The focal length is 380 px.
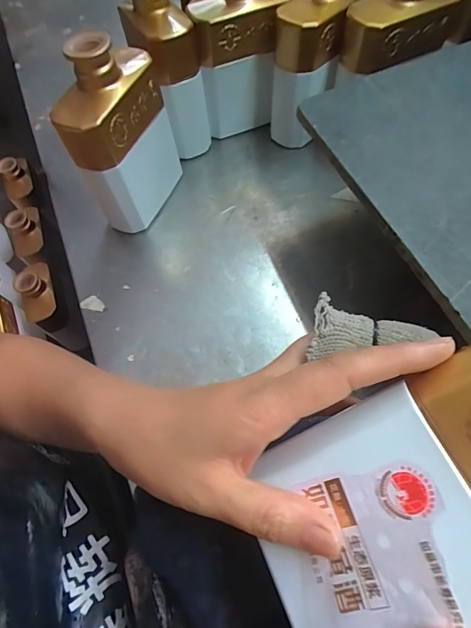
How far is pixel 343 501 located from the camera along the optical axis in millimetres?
153

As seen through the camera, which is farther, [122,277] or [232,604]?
[122,277]

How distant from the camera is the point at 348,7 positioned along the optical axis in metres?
0.364

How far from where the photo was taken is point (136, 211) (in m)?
0.401

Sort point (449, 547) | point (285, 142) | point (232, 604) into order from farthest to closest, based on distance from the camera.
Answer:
point (285, 142), point (232, 604), point (449, 547)

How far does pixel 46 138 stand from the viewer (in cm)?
51.8

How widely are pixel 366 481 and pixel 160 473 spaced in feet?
0.289

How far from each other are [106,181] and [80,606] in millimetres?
336

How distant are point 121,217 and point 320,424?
0.321m

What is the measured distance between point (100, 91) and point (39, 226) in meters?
0.422

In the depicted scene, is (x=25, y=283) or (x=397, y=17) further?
(x=25, y=283)

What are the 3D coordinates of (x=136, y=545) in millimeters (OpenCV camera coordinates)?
(-58, 136, 220)

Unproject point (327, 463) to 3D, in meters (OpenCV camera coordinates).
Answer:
(0.039, 0.064, 0.160)

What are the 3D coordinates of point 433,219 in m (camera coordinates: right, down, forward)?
(0.140, -0.067, 0.265)

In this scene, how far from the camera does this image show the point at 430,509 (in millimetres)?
135

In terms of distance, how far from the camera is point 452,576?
12.8 centimetres

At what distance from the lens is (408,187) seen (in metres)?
0.278

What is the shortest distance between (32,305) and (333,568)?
1.912 feet

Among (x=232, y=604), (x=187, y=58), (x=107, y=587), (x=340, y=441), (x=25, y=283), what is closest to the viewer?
(x=340, y=441)

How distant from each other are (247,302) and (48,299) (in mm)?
377

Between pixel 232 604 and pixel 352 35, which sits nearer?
pixel 232 604

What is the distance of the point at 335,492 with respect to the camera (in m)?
0.155

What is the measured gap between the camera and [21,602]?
0.186 meters
